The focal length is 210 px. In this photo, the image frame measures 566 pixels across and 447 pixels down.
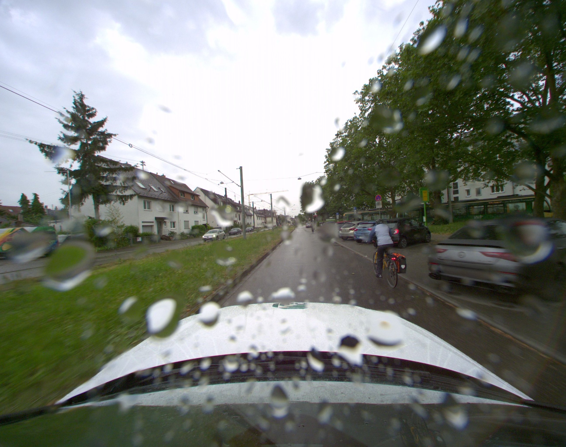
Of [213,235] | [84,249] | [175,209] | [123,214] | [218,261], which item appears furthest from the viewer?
[175,209]

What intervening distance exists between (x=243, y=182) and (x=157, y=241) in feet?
51.6

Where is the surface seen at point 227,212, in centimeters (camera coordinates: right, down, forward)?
(-1471, -236, 5268)

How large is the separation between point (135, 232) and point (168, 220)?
8.13m

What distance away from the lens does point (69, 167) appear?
19.4 meters

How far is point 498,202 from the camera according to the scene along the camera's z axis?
2702 cm

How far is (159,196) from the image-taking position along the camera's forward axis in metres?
32.2

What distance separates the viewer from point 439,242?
14.6 feet

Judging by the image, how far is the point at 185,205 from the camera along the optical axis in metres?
40.0

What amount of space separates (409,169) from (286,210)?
4476cm

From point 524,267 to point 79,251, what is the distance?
27.0 meters

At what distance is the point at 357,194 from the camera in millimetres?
36951

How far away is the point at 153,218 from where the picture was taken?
3085cm

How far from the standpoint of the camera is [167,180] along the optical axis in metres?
41.8

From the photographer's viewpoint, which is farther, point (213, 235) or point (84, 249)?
point (213, 235)

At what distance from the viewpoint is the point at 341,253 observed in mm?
10654

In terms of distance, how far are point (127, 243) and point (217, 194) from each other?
48.1 m

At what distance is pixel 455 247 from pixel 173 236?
120ft

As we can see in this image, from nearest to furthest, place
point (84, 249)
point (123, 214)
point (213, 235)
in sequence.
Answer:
point (84, 249)
point (213, 235)
point (123, 214)

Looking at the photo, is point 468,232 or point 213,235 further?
point 213,235

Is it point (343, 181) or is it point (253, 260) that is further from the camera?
point (343, 181)

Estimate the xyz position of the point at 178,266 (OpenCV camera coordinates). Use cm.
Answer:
(-357, 145, 696)

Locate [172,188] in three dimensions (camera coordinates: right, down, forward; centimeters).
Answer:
(-2101, -607, 3881)
